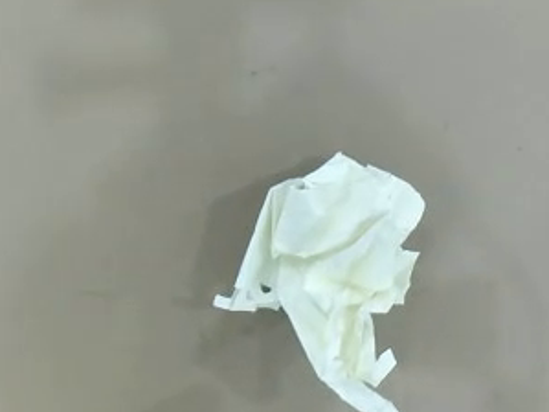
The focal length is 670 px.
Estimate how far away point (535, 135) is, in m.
0.20
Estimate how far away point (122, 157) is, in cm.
18.8
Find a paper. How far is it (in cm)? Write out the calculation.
Position in the image: (327, 260)
Opposite edges: (306, 358), (397, 177)
Span in the image = sqrt((397 - 306)^2 + (358 - 177)^2) = 203 px
Real span ≈ 5.6 cm
Distance = focal length * real span / span in the image = 670 * 5.6 / 203 = 18.5 cm
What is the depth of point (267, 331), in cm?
20.7
